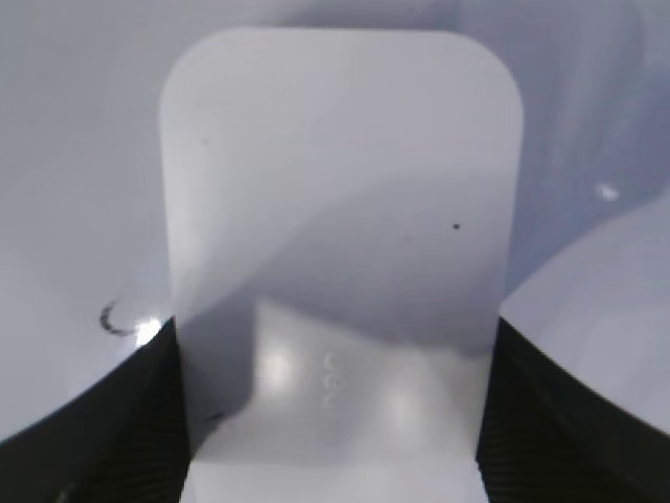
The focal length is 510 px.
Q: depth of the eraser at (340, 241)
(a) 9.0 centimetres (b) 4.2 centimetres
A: a
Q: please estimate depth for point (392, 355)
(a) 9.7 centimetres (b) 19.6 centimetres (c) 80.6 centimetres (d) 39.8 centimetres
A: a
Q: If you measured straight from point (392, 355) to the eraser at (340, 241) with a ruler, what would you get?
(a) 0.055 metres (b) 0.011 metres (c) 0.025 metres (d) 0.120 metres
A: c
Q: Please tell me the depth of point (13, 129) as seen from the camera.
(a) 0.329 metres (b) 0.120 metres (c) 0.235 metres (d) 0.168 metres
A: b
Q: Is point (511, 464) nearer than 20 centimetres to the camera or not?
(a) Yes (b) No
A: a
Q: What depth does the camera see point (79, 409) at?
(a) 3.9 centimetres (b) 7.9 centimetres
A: b
